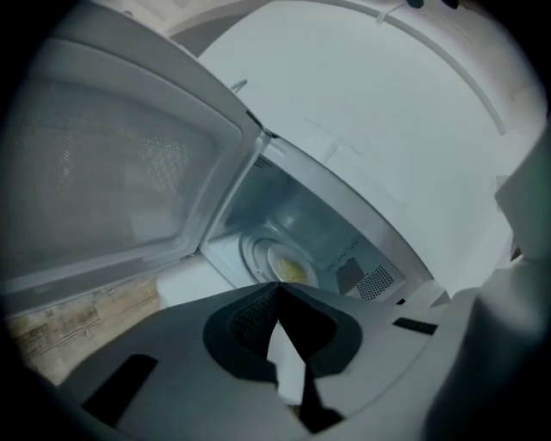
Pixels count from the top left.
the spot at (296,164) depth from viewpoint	156 mm
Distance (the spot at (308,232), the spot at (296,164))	307 mm
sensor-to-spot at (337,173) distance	410 mm
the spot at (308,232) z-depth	429 mm
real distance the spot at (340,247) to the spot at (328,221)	95 mm
